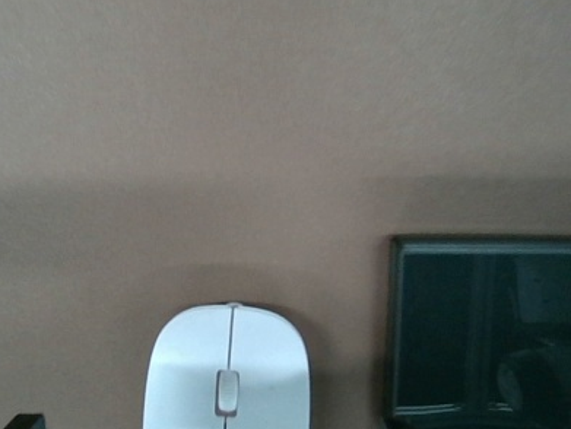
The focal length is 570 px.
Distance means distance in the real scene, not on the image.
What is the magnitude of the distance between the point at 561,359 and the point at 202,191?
13.6 centimetres

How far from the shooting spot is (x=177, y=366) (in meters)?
0.186

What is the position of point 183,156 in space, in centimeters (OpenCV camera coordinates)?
(-3.5, -2.0, 19.4)

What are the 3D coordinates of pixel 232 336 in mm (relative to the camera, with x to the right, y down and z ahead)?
(-18, 41, 187)

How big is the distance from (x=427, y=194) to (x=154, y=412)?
119 mm

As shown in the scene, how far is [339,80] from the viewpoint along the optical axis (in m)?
0.191

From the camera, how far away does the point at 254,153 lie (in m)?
0.194

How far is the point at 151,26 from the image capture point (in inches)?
7.38

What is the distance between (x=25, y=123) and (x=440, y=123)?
142mm

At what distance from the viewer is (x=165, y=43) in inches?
7.42

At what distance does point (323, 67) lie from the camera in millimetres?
191

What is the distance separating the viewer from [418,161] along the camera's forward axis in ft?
0.643

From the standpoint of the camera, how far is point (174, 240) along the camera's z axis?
0.650 ft

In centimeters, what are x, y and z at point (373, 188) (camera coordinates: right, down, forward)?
(3.0, -0.9, 19.7)

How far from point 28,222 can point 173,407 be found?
3.27 inches

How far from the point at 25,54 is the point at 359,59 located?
0.369 ft

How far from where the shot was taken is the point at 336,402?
20.8 cm

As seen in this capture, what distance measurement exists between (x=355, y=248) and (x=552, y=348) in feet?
0.244
